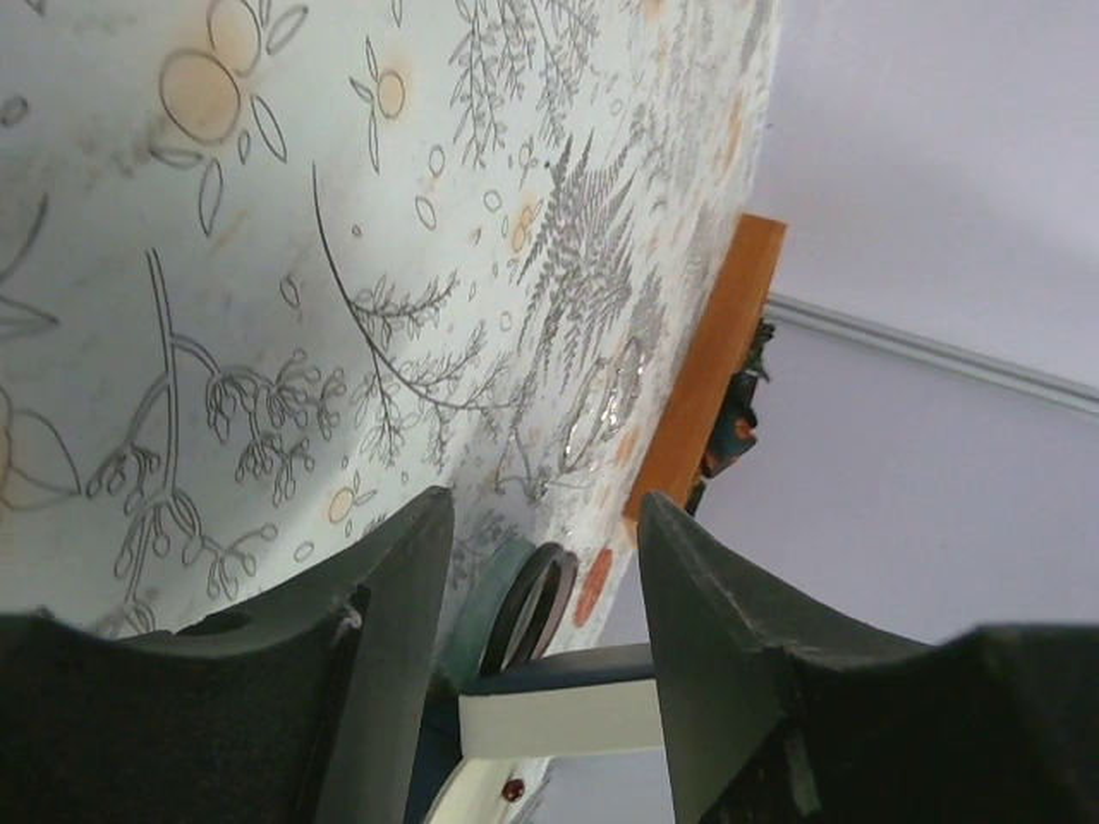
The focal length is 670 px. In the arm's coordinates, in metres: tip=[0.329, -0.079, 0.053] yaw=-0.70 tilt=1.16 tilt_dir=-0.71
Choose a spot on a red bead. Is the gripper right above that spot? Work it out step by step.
Red bead: pixel (512, 790)
Spot straight below the gripper: (373, 442)
Offset right in the picture ≈ -0.021 m (measured in the arm's xy plane; from this camera angle, the point appears right of the landing spot)
Offset up in the picture ≈ -0.225 m
Picture right, in the arm's axes = (cos(yaw), sin(yaw)) = (cos(-0.70), sin(-0.70)) = (0.765, -0.644)
Picture up, in the arm's axes = (-sin(yaw), cos(yaw)) = (0.644, 0.765)
Move = offset right · picture right + offset up · picture up = -0.021 · (0.765, -0.644) + (-0.225) · (0.644, 0.765) = (-0.161, -0.159) m
Target = tip + move = (0.329, -0.079) + (-0.161, -0.159) = (0.168, -0.238) m
Length of the move = √((-0.161)² + (-0.159)²) = 0.226 m
Lined up (within 0.02 m)? 0.226 ≥ 0.02, so no
